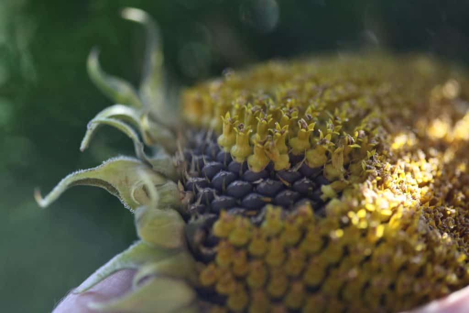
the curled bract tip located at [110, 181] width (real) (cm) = 1.1
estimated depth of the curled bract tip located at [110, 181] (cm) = 15.8
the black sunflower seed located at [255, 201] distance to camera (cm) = 15.1
